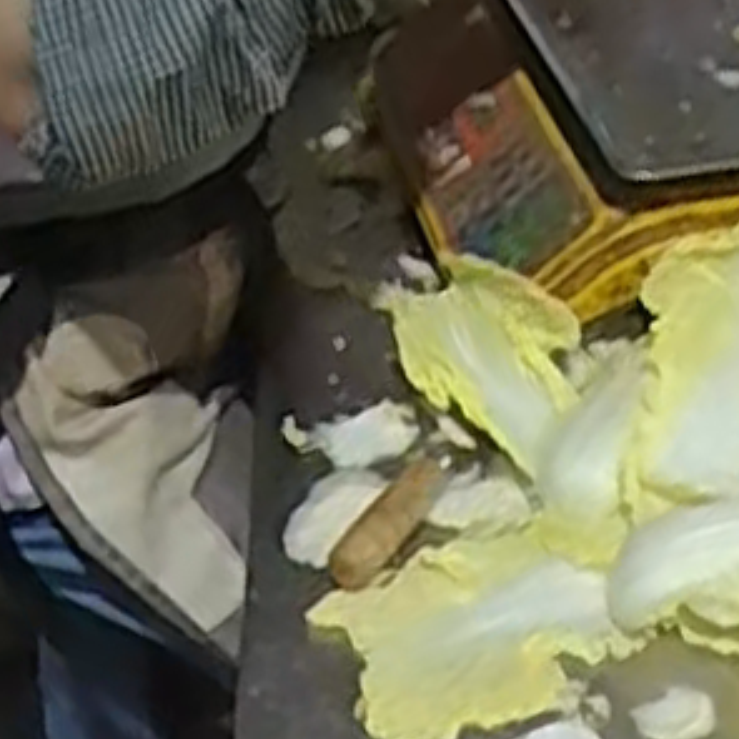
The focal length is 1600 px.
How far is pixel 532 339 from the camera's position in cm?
87.9

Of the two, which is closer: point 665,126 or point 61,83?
point 61,83

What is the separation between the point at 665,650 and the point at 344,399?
0.259 metres

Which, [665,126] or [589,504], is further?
[665,126]

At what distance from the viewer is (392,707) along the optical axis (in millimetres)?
723

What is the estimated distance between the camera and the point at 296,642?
0.763 meters

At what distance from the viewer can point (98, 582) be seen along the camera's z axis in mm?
894

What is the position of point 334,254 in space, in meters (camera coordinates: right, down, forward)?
(-0.022, -0.071, 1.031)

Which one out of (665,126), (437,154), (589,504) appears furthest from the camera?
(437,154)

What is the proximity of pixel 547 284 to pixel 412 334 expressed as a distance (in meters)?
0.079

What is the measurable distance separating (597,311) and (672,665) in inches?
9.60

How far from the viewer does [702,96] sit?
0.938 meters

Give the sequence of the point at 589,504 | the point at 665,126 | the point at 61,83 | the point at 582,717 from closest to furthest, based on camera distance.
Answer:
the point at 61,83, the point at 582,717, the point at 589,504, the point at 665,126

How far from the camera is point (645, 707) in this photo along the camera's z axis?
70.6 centimetres

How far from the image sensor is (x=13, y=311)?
0.844 metres

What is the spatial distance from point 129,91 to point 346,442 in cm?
29.2

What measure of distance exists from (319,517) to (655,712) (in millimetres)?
209

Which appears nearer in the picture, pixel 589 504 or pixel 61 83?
pixel 61 83

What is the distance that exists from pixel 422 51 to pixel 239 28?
1.595 ft

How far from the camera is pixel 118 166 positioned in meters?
0.675

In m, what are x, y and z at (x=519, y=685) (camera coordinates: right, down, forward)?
(0.069, 0.145, 0.726)

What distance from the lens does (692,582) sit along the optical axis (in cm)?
73.9

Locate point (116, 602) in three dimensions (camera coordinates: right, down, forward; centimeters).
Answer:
(-14.4, 13.3, 91.0)
